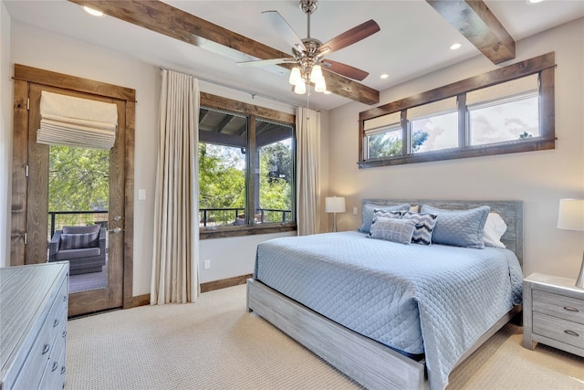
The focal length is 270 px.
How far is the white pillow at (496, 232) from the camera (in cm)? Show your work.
Edge pixels: (495, 212), (495, 247)
Physical span ≈ 36.3 cm
Span in pixels = 247 - 212 = 35 px
Depth = focal length · physical span / span in pixels = 270 · 36.3 / 35 = 280.0 cm
